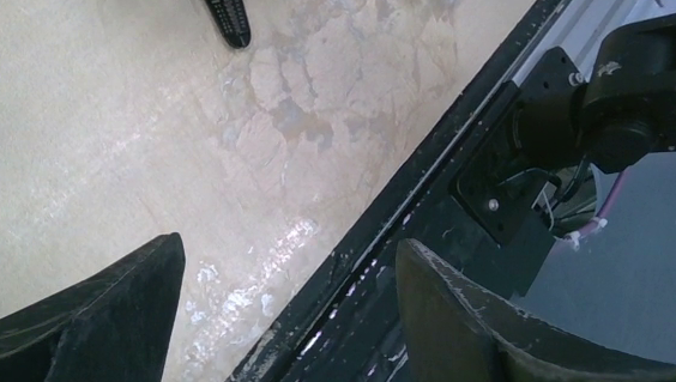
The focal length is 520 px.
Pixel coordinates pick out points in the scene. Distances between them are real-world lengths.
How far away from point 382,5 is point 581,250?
28.0cm

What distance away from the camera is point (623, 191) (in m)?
0.516

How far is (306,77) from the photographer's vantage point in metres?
0.362

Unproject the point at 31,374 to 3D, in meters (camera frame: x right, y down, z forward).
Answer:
(-0.041, 0.024, 0.067)

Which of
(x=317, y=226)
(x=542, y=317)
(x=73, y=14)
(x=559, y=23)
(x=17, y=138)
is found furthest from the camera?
(x=559, y=23)

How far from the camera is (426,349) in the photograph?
110 mm

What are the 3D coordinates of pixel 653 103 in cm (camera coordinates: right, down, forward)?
(19.3, -5.4, 32.1)

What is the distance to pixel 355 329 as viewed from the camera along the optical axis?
35.6 cm

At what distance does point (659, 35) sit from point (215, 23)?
288 mm

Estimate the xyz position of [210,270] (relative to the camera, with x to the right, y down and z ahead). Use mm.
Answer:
(-78, 48, 313)

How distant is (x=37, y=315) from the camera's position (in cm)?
8.7

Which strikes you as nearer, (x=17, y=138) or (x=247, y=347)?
(x=17, y=138)

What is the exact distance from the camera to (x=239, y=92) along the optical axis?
335mm

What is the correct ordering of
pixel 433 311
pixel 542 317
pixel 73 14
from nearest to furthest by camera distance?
1. pixel 433 311
2. pixel 73 14
3. pixel 542 317

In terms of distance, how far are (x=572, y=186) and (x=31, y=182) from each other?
419 mm

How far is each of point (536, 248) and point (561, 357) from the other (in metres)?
0.401

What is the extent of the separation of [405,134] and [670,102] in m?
0.171

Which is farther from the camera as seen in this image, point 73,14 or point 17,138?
point 73,14

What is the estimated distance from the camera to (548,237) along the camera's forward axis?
453mm

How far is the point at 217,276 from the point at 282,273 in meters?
0.043

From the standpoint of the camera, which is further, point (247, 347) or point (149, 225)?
point (247, 347)

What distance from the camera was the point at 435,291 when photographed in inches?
4.04

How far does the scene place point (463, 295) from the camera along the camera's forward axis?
100 mm
